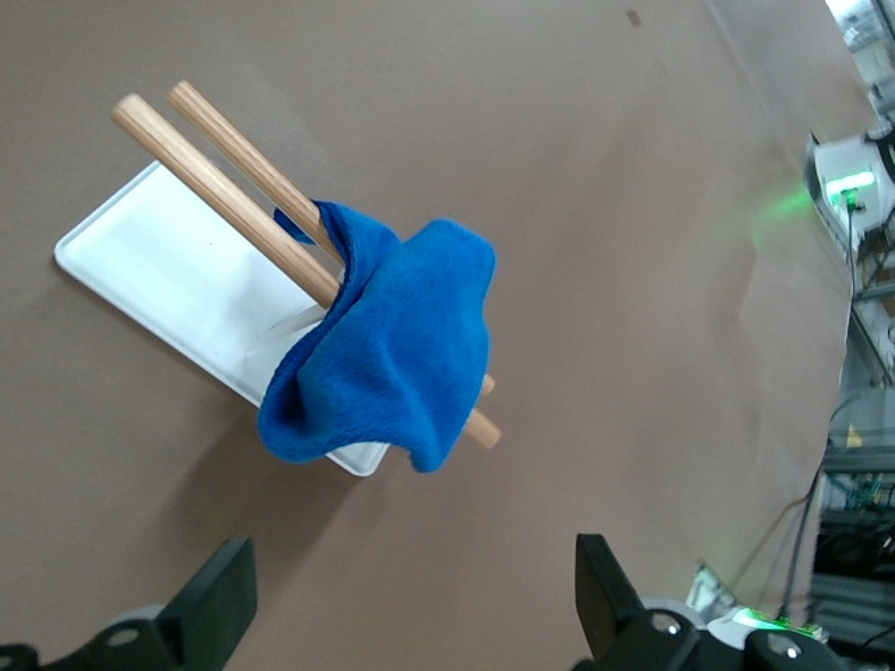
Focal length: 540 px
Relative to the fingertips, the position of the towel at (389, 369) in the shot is higher.
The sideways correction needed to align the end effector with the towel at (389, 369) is 1.5 centimetres left.
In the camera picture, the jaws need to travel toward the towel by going up.
